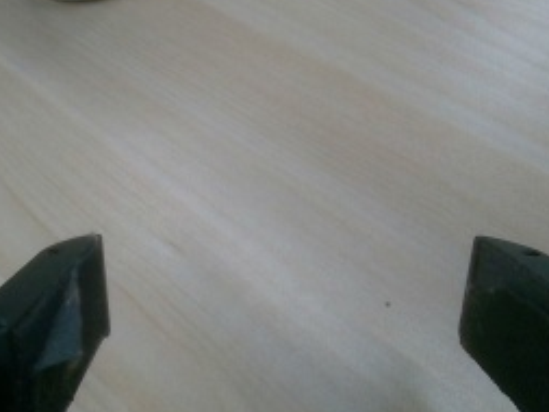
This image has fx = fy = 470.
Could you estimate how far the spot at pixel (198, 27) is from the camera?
The distance between the lens and the spot at pixel (198, 27) is 20.5 cm.
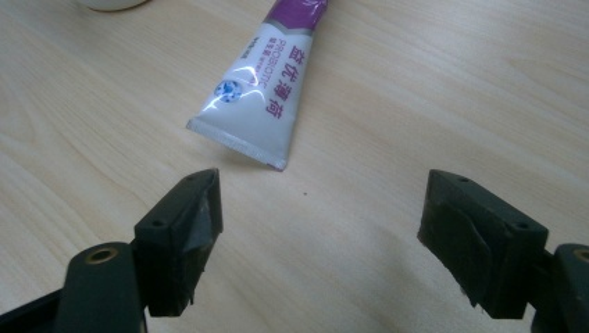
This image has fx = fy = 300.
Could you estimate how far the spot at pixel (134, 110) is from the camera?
The distance between the lens and the spot at pixel (134, 110) is 16.5 cm.
